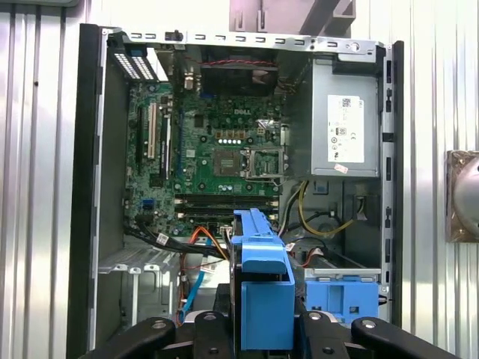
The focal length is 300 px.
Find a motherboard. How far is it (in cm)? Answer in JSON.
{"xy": [205, 156], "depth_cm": 47.5}
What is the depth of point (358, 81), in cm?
34.6
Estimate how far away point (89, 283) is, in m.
0.311
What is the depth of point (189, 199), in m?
0.465
